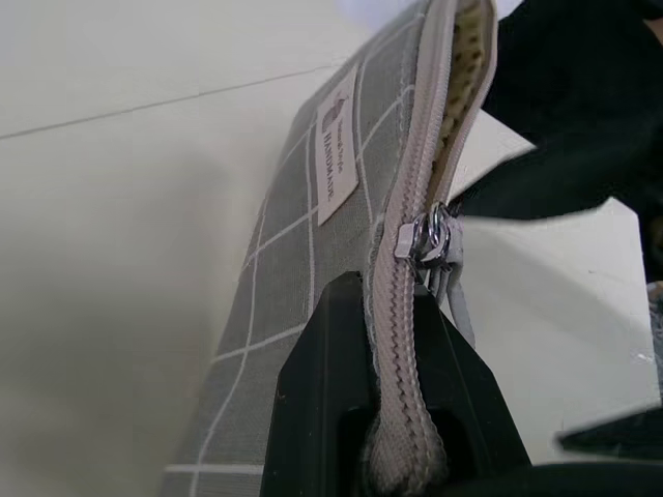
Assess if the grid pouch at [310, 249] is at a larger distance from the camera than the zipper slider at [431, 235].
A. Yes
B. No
A. Yes
